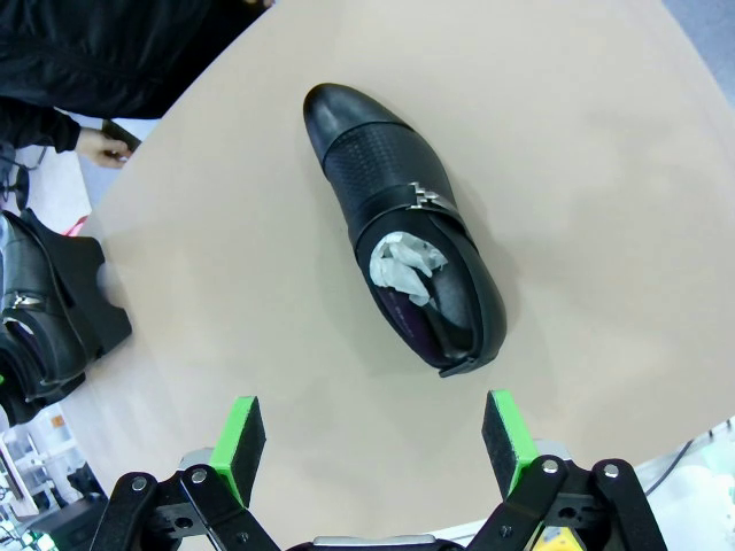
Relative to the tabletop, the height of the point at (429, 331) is 75 mm.
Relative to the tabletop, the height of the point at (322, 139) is 40 mm.
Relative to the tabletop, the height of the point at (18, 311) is 165 mm.
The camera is 355 mm above the tabletop.
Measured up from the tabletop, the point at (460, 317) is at 77 mm.
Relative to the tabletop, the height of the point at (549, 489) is 273 mm.
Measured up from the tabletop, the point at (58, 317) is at 114 mm.
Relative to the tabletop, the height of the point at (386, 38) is 0 mm.
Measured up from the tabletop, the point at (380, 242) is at 97 mm.
